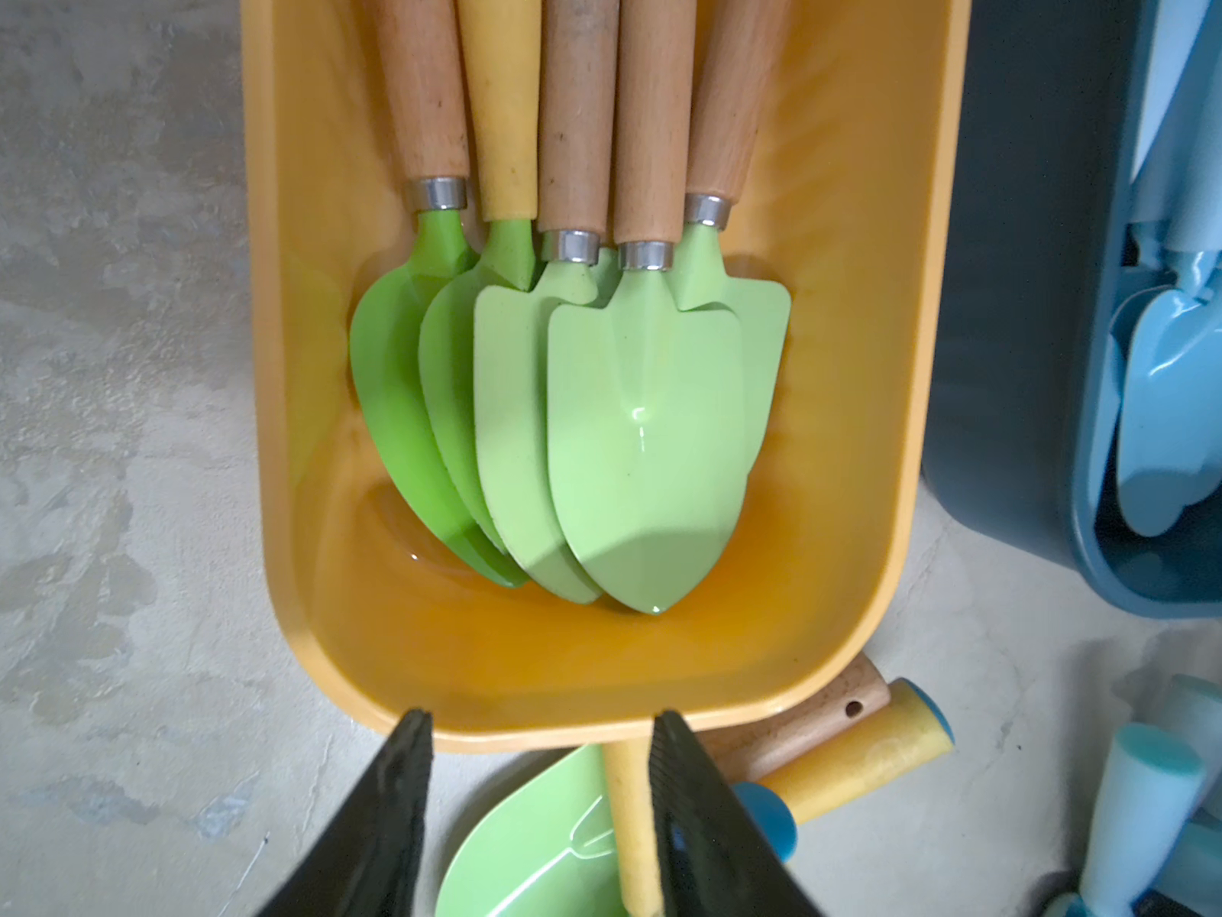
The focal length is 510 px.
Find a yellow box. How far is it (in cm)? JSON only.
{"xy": [528, 670], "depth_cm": 14.8}
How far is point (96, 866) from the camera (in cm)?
17.5
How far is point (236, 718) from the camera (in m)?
0.178
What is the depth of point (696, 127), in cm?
15.8
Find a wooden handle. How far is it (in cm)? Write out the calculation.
Location: (655, 36)
Edges: (617, 120), (689, 123)
Apparent span = sqrt((689 - 617)**2 + (123 - 120)**2) = 72 px
Actual span ~ 2.1 cm
Depth = focal length * actual span / apparent span = 510 * 2.1 / 72 = 14.9 cm
